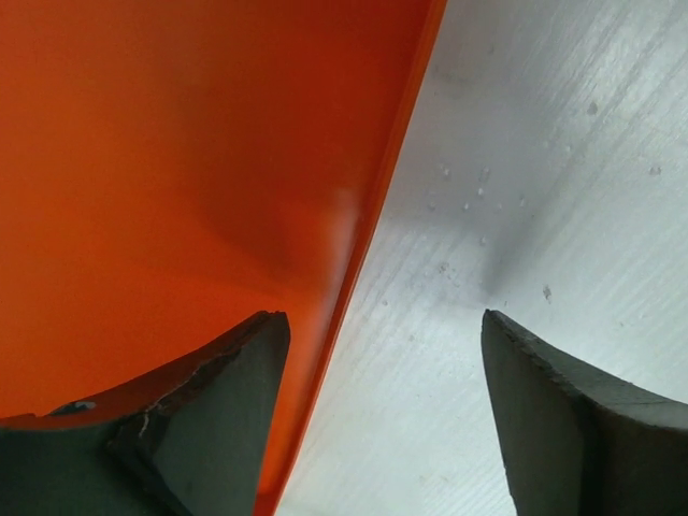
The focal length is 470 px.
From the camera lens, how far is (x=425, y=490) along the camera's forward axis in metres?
0.230

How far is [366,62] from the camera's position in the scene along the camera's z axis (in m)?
0.109

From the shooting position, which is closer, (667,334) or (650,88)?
(650,88)

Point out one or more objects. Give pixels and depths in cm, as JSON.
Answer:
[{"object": "orange lid", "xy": [139, 161], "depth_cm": 13.9}]

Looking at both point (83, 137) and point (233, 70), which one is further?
point (83, 137)

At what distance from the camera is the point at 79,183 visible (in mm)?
149

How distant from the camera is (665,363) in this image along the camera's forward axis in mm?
149

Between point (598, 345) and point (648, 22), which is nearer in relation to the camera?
point (648, 22)

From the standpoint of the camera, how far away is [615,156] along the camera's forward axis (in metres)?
0.111

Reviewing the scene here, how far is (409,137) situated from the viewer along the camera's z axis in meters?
0.119

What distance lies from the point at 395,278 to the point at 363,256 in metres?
0.013

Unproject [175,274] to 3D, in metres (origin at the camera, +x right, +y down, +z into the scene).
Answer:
(-0.057, 0.006, 0.165)

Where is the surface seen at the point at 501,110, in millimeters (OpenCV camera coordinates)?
(38, -36, 110)

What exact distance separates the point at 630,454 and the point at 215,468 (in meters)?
0.075

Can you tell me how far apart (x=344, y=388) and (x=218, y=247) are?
0.254 feet

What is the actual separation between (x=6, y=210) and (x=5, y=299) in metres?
0.049

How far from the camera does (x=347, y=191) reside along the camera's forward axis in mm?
132

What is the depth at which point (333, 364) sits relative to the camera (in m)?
0.181
